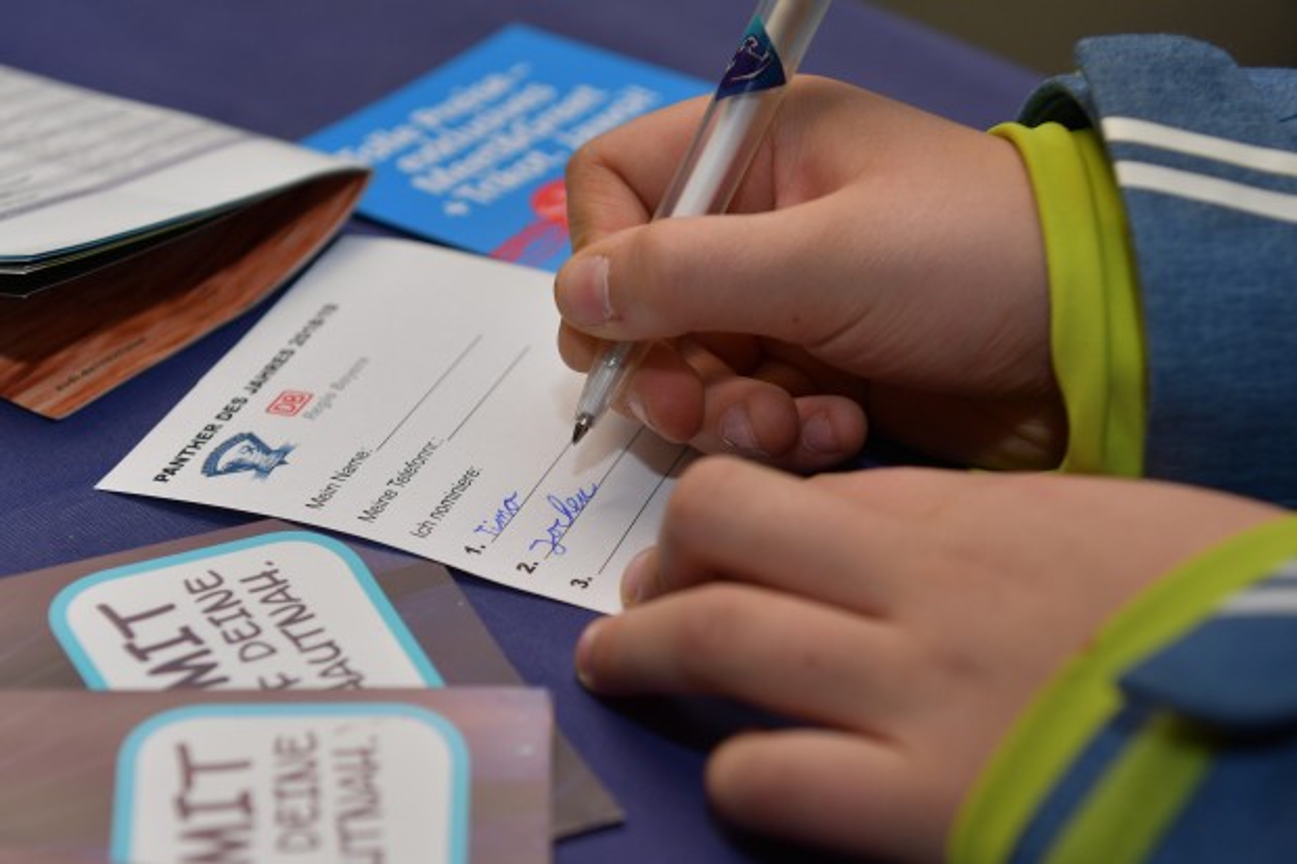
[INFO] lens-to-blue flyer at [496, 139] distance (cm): 57.6
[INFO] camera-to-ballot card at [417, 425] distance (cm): 46.0
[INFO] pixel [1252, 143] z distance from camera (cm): 42.3
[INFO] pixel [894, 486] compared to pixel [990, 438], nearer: pixel [894, 486]
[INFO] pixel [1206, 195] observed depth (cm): 41.2
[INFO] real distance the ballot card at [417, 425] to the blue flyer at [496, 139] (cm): 14.0
